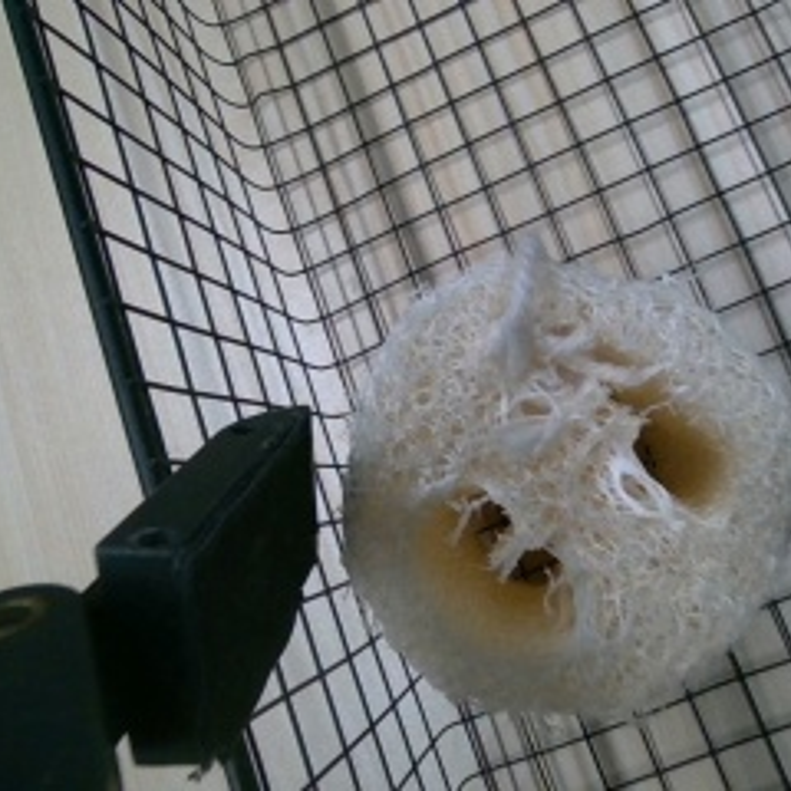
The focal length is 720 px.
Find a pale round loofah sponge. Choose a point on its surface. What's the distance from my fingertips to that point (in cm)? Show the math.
Where the fingertips would meet: pixel (556, 436), depth ≈ 11.2 cm
Pale round loofah sponge: pixel (571, 489), depth ≈ 9.1 cm
Forward = object depth - fingertip depth = 9.1 - 11.2 = -2.1 cm
Right of the fingertips ≈ 0.0 cm
Down from the fingertips ≈ 0.5 cm
Total distance = √(forward² + right² + down²) = √((-2.1)² + 0.0² + 0.5²) = 2.2 cm
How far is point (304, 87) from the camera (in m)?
0.195
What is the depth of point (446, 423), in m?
0.090
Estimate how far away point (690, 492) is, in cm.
9.2
